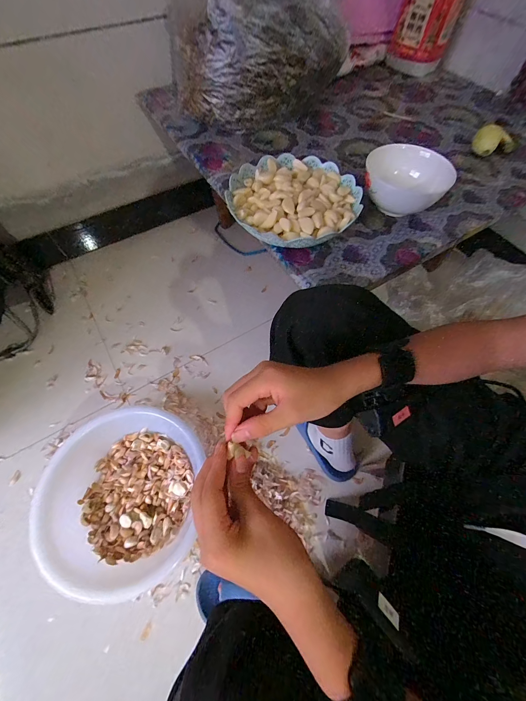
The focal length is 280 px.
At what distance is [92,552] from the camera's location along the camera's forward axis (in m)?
0.552

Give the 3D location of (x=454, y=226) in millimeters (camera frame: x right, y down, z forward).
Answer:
(333, -216, 485)

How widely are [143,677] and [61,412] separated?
0.561 m

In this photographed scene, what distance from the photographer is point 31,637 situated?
52.0 cm

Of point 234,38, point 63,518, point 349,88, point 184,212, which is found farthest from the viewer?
point 184,212

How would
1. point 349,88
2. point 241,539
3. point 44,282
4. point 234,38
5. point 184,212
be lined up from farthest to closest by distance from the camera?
point 184,212, point 44,282, point 349,88, point 234,38, point 241,539

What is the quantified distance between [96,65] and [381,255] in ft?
2.719

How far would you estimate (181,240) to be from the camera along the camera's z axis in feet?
3.204

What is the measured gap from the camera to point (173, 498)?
23.62 inches

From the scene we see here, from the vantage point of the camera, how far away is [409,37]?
2.180 ft

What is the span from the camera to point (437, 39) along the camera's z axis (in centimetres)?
64.6

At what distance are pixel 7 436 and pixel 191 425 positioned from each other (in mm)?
449

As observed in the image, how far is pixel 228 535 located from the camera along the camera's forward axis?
193 mm

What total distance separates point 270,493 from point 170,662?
330 mm

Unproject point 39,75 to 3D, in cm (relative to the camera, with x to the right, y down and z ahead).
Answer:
(-52.5, -64.7, 65.6)

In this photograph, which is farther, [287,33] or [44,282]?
[44,282]

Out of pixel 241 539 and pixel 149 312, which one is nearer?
pixel 241 539

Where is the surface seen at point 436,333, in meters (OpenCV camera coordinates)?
(0.201, -0.020, 0.324)

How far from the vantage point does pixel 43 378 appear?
749 millimetres

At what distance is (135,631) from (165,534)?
0.542 ft

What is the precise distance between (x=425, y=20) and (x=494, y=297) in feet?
2.175

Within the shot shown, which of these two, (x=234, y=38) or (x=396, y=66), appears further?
(x=396, y=66)

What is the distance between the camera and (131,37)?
2.090 ft
